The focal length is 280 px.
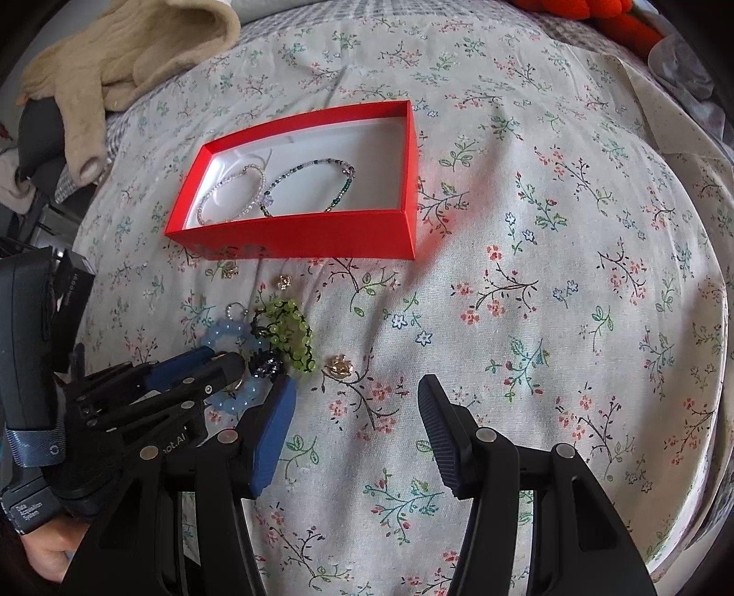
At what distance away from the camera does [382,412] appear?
0.513ft

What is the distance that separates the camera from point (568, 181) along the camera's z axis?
16.6 centimetres

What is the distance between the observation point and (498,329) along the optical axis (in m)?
0.158

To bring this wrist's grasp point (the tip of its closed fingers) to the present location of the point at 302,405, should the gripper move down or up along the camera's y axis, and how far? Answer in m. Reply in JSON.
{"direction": "down", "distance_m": 0.022}

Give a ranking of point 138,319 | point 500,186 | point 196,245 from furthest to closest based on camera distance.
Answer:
point 138,319 > point 196,245 > point 500,186

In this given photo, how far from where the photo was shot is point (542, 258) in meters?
0.161

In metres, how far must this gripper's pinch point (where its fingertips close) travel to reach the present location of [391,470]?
0.060

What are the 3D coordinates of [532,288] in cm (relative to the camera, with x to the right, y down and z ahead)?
(11.3, -1.4, 15.8)

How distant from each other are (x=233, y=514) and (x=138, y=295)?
284 mm

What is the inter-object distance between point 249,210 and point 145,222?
21.3cm

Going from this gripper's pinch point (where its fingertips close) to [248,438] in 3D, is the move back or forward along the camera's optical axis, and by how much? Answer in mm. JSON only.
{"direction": "back", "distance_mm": 52}

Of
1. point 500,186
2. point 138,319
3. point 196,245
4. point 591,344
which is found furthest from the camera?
point 138,319

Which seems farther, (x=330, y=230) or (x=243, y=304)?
(x=243, y=304)

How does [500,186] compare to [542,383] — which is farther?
[500,186]

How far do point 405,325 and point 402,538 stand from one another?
0.453 ft

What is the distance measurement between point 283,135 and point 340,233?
0.348 feet

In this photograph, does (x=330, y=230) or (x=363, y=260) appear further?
(x=363, y=260)

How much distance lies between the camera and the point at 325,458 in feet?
0.503

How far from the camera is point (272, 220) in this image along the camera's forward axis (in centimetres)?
14.6

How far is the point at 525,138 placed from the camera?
0.589ft

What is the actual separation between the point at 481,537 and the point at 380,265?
6.33 inches

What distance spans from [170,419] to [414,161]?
197 millimetres

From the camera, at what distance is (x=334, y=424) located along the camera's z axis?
0.160 metres

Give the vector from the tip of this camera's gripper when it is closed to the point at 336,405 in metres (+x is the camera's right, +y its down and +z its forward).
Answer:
(-0.015, 0.021, 0.035)

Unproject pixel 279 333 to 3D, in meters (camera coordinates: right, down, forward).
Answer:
(-0.054, 0.016, 0.188)

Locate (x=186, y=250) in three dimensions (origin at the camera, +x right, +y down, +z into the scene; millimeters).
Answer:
(-164, -57, 228)

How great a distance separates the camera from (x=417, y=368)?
0.161 meters
